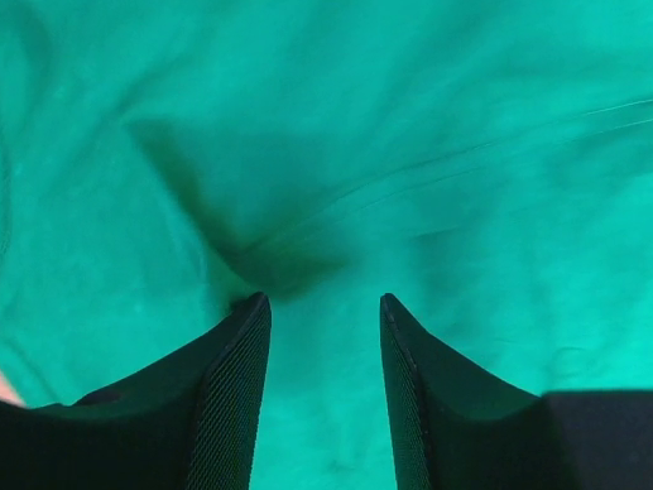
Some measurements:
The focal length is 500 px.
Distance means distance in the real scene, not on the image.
Measured point to point, point (65, 364) and point (500, 187) are 16.4 cm apart.
Measured point to point, point (102, 263) and point (465, 258) are 12.0 cm apart.
Measured point to point, point (604, 185) and point (643, 344) are 7.8 cm apart.
Point (604, 185) sits 15.5 cm from the camera.
By my estimate, point (13, 137) is 14.0 cm from the camera.
